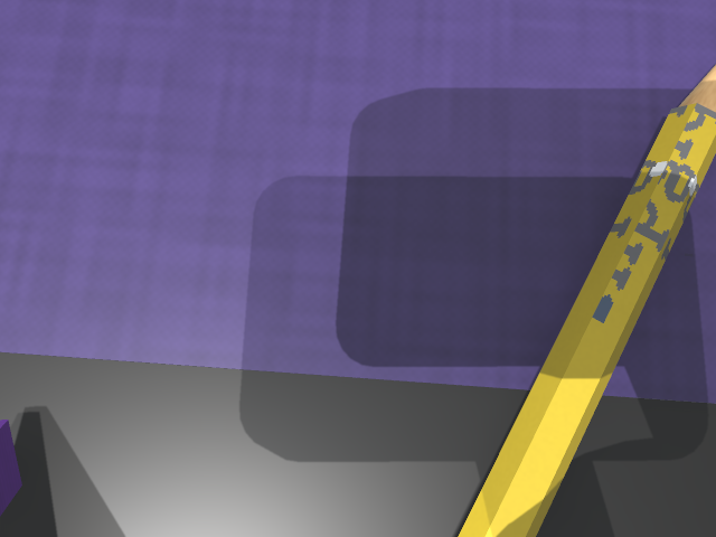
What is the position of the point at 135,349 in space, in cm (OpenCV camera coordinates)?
(-3.1, 1.1, 9.6)

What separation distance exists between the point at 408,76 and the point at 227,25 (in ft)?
0.101

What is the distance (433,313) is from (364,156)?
0.027 metres

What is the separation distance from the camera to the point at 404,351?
0.317 ft

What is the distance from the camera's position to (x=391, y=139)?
105 mm

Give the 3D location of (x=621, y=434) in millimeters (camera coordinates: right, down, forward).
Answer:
(37, 23, 94)

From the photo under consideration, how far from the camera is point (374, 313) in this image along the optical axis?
98mm

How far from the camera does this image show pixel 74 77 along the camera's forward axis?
10.7cm

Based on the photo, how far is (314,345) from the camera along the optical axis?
3.80 inches

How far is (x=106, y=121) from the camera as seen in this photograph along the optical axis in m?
0.105

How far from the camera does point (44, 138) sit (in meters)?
0.104

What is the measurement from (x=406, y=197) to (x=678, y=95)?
0.047m

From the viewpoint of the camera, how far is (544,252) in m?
0.101

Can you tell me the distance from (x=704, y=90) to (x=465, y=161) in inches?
1.44
